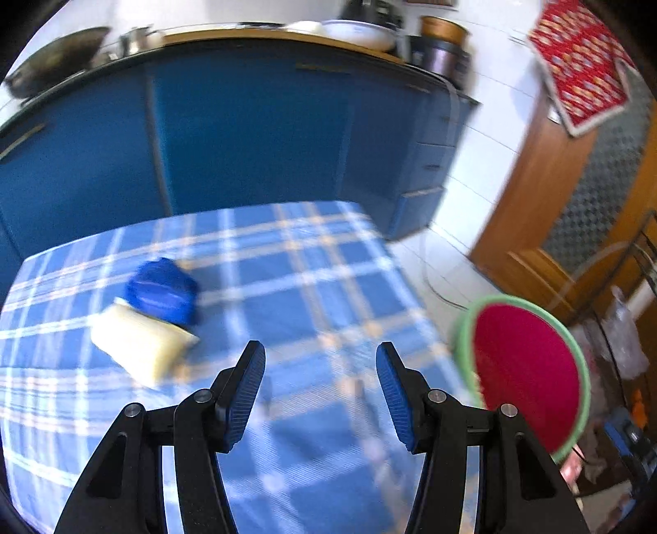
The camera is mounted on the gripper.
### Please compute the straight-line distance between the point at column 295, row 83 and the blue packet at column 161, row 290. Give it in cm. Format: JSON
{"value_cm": 49.4}

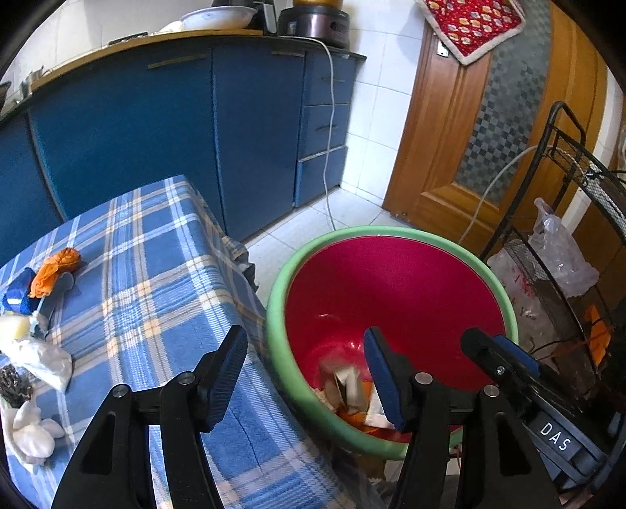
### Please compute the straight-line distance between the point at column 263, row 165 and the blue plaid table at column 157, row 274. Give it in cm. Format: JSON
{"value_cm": 73.5}

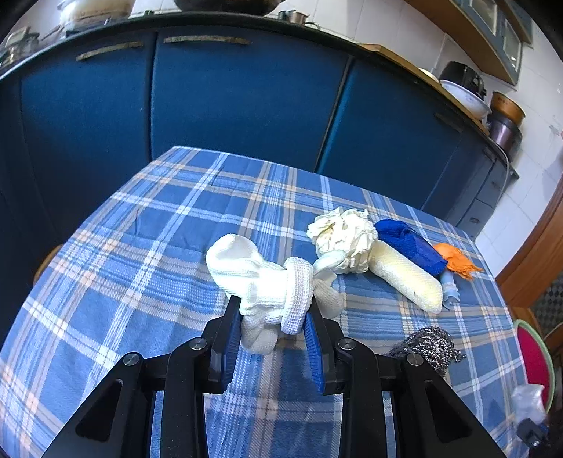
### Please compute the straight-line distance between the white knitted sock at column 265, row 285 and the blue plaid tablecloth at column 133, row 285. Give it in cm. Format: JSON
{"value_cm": 10.5}

